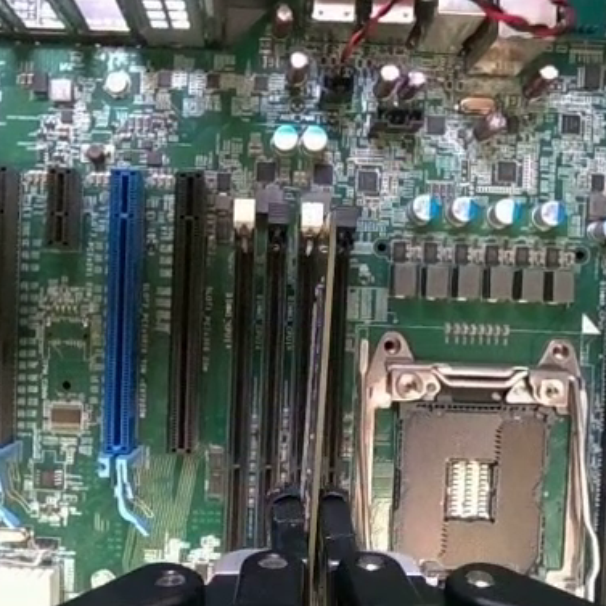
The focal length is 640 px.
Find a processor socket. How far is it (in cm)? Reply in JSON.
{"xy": [468, 483], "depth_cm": 20.8}
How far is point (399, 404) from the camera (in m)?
0.21
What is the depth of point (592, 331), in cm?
20.9
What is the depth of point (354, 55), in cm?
20.5
